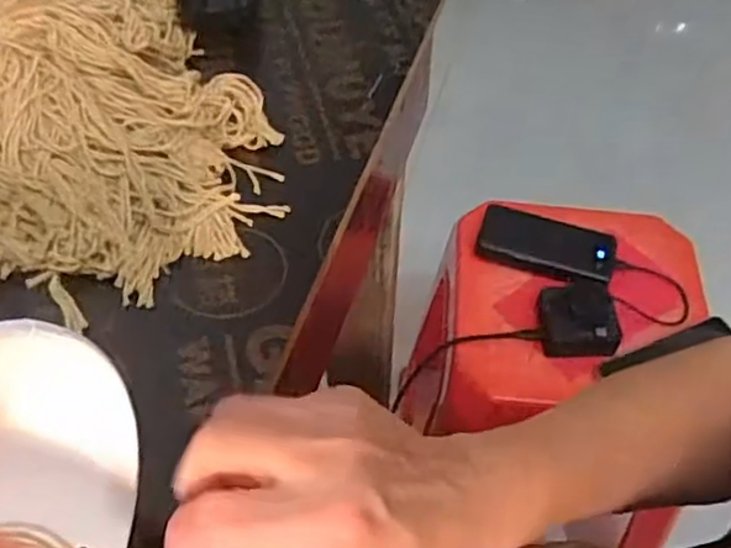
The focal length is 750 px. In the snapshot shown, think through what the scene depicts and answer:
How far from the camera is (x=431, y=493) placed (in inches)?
11.48

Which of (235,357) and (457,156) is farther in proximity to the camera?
(457,156)

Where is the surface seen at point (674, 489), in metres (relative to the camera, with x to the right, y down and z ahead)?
(0.157, 0.109, 0.372)

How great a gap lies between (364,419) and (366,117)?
10.13 inches

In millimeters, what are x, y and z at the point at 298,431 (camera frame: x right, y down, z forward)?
(-25, 58, 281)

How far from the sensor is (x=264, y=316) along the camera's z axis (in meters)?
0.392

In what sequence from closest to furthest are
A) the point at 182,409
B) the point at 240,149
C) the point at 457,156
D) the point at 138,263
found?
the point at 182,409
the point at 138,263
the point at 240,149
the point at 457,156

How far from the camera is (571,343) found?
30.68 inches

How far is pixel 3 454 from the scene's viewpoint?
30.8cm

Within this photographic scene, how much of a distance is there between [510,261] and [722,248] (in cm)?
188.4

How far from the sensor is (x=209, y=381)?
0.367 meters

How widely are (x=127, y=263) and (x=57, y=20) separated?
0.160 meters

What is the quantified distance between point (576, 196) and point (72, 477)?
2397mm

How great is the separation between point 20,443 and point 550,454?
0.223 m

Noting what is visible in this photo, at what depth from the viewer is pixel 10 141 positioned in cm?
41.0

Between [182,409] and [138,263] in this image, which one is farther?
[138,263]

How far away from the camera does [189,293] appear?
0.400 metres

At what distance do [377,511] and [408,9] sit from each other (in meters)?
0.426

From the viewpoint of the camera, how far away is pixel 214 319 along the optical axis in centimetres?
39.0

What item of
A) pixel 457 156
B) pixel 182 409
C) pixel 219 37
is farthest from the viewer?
pixel 457 156

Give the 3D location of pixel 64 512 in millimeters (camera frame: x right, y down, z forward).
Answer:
(-118, 94, 305)

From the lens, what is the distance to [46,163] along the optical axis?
40.4cm

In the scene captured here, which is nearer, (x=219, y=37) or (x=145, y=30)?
(x=145, y=30)
